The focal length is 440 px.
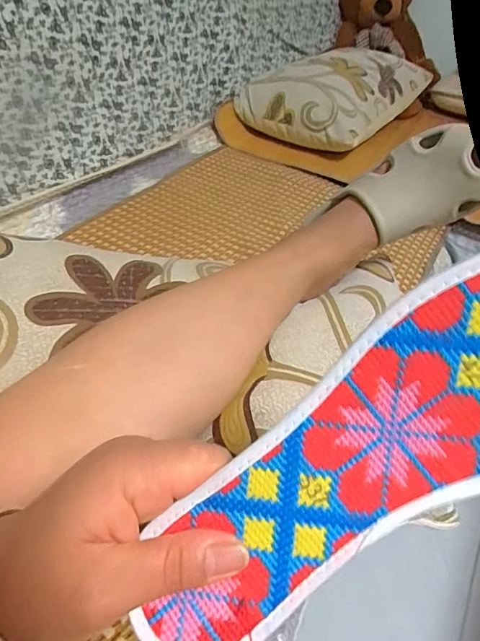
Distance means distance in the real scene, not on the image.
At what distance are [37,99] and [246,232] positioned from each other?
42.1 cm

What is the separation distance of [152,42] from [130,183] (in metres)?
0.310

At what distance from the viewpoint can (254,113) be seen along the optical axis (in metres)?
1.202

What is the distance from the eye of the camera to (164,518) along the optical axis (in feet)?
0.630

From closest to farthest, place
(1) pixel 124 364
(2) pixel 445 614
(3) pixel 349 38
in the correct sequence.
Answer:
(1) pixel 124 364 → (2) pixel 445 614 → (3) pixel 349 38

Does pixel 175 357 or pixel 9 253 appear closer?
pixel 175 357

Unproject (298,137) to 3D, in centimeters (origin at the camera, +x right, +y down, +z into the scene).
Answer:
(15.0, -47.2, 114.5)

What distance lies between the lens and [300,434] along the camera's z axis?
7.19 inches

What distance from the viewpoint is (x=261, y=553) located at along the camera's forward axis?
0.185 m

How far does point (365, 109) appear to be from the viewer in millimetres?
1178

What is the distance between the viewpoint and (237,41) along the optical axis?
114.8 cm

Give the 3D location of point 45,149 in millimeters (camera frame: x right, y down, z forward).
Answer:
(-341, -299, 776)

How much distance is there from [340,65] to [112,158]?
72.9 centimetres

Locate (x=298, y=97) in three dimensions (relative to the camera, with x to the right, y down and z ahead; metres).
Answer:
(0.150, -0.573, 1.143)

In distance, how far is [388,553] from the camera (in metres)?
0.843

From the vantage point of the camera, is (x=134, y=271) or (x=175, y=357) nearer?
(x=175, y=357)

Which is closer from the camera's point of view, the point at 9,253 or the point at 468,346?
the point at 468,346

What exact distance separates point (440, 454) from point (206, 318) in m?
0.276

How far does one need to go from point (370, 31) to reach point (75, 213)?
4.540 ft

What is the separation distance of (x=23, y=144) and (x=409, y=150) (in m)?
0.615

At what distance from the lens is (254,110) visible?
1.193 m

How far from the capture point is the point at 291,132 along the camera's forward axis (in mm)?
1164

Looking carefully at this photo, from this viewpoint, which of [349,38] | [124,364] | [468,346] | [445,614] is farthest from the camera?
[349,38]
